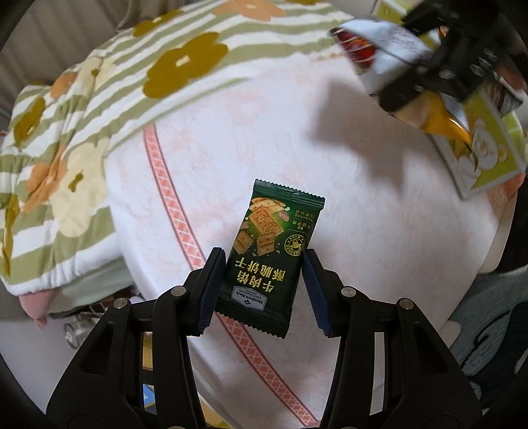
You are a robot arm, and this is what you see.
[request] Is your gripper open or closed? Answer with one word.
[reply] Closed
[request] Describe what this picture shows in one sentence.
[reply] Your black gripper fingers hold a dark green snack packet over a pale sheet, with a striped floral quilt at the upper left and another black gripper holding a crinkly wrapper near an open box at the upper right.
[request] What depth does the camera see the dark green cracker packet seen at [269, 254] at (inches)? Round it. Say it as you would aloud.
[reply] four inches
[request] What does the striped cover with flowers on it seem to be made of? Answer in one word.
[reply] Fabric
